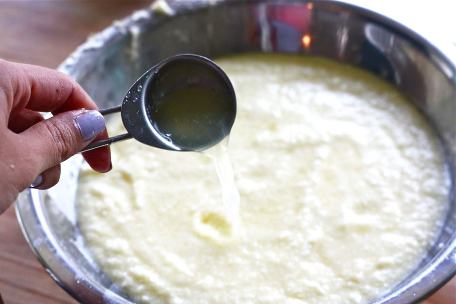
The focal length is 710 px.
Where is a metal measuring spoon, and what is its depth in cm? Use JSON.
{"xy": [178, 105], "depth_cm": 31.2}
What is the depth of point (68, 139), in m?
0.261
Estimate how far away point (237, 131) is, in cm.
38.7
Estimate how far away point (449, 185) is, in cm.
35.2
